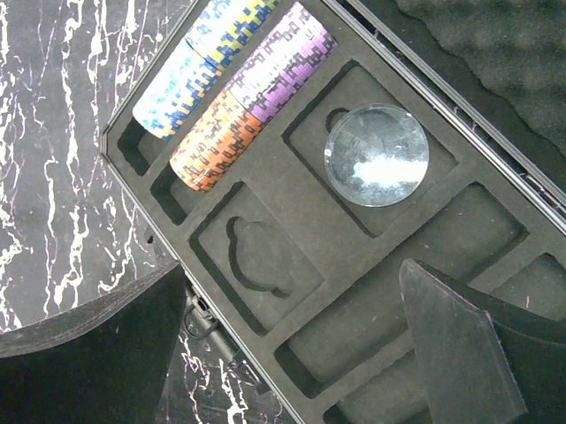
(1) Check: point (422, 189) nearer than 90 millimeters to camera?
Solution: no
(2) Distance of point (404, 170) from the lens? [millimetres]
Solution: 227
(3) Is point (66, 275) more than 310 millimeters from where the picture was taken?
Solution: yes
